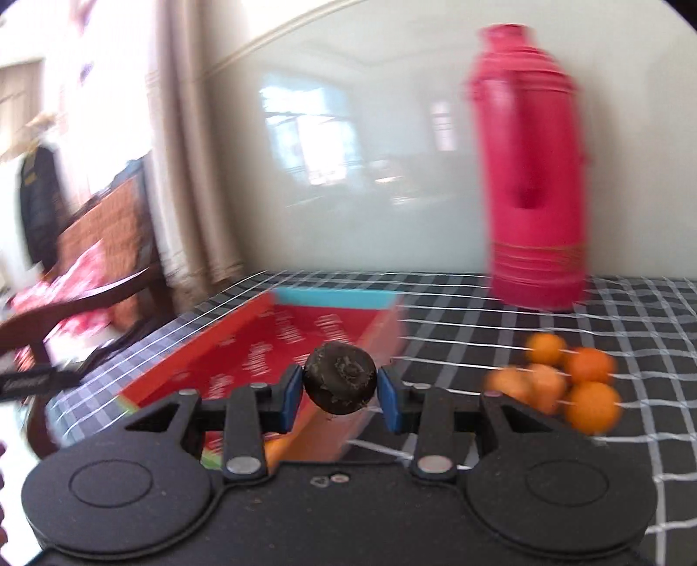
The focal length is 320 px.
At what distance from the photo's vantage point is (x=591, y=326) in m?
0.27

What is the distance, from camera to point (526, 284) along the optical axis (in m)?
0.34

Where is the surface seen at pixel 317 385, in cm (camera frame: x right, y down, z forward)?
(-0.9, 3.4, 12.0)

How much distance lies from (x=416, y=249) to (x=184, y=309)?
54.4cm

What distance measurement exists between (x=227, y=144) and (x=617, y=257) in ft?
2.69

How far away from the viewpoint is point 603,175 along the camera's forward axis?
334 mm

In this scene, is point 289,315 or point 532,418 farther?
point 289,315

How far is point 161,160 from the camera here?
1.942 feet

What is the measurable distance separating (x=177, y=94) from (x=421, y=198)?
0.58 meters

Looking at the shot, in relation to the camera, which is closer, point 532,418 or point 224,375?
point 532,418

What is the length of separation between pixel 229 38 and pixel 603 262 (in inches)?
35.46

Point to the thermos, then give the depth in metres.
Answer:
[538, 174], 0.281 metres

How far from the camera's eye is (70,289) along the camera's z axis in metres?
0.91

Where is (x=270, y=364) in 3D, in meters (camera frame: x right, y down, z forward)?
(-0.074, 0.073, 0.334)

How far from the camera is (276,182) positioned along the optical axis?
0.65 m

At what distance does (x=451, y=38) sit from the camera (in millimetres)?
370

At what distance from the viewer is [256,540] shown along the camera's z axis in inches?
1.48

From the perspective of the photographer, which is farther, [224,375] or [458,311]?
[458,311]
